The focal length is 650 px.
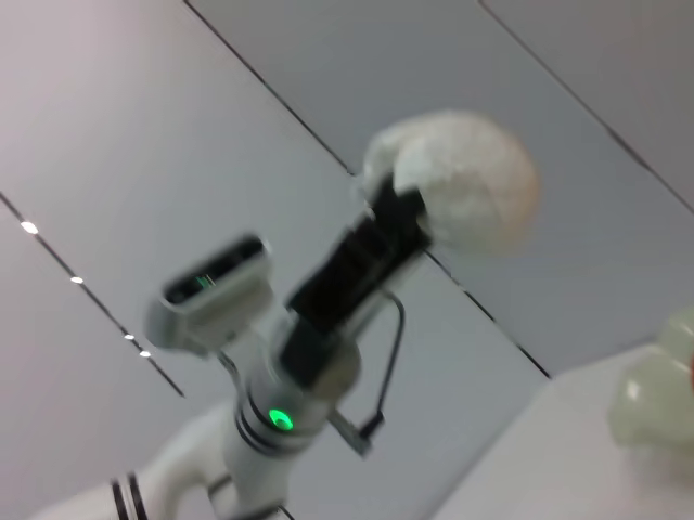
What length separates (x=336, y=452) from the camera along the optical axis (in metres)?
0.91

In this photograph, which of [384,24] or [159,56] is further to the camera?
[159,56]

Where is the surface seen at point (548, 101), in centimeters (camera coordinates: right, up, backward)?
(19.8, 16.3, -67.5)

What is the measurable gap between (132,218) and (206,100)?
8.66 inches

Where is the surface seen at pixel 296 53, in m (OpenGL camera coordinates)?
(-0.081, 0.293, -0.930)

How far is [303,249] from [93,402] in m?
0.35

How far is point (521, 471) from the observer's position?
77.2 cm

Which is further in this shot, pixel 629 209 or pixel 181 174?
pixel 181 174

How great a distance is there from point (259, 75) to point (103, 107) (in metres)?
0.24

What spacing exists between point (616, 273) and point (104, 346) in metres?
0.65

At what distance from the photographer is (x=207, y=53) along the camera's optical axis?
1.04m

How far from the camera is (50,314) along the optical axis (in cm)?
87.6

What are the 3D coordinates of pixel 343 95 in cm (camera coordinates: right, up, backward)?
(-1.5, 23.1, -91.6)

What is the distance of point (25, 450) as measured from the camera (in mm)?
822

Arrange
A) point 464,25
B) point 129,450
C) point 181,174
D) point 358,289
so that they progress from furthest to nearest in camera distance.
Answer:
1. point 181,174
2. point 129,450
3. point 464,25
4. point 358,289

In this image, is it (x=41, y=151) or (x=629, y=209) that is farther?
(x=41, y=151)

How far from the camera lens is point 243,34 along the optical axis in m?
0.99

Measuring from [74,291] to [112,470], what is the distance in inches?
9.48

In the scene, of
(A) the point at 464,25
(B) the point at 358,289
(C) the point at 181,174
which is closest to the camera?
(B) the point at 358,289

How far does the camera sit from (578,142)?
681mm

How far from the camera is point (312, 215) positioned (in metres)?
1.00

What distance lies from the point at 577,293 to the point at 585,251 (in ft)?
0.25

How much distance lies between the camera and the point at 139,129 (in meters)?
0.97
